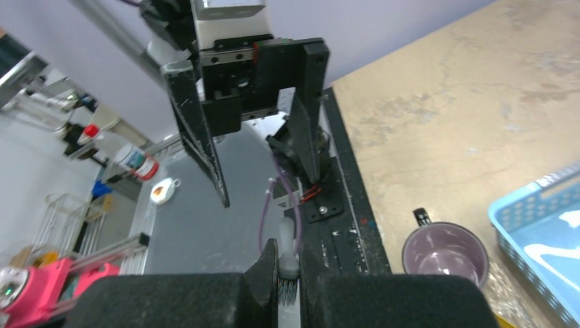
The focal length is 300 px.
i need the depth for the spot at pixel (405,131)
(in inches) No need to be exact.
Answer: About 22 inches
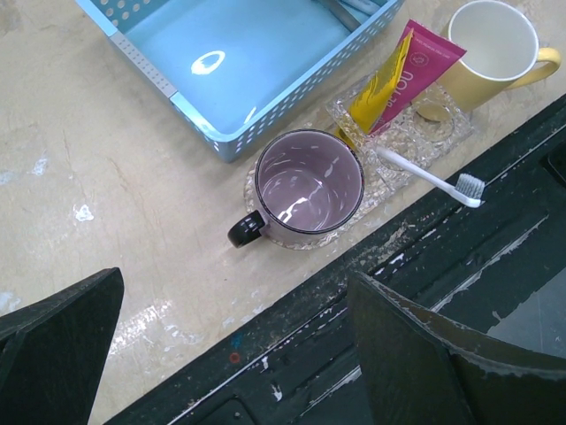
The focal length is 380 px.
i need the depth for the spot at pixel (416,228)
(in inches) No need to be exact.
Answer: About 16 inches
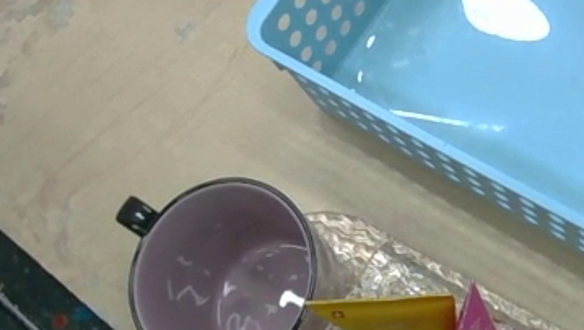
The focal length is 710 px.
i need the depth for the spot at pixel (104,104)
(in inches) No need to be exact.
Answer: About 19 inches
